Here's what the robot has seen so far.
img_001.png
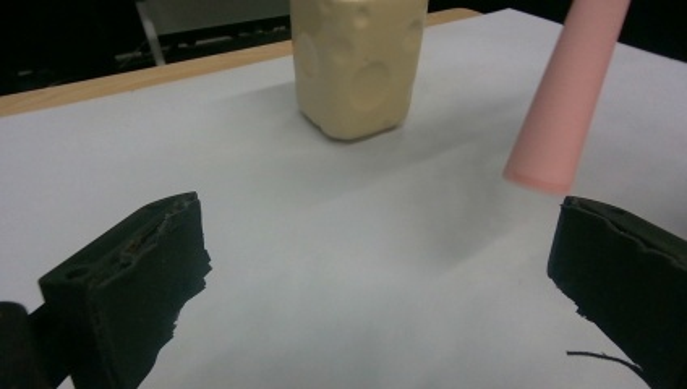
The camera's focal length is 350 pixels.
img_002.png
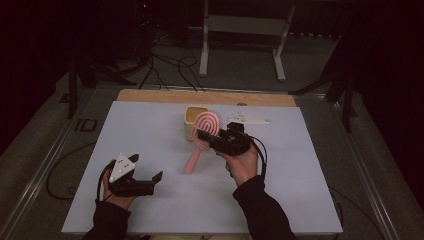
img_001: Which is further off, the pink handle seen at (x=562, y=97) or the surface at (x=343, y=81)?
The surface at (x=343, y=81).
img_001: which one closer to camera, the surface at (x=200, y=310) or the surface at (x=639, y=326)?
The surface at (x=639, y=326).
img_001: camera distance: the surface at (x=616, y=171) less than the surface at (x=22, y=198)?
No.
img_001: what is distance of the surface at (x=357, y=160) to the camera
About 27.7 cm.
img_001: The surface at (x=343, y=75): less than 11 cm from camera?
No.
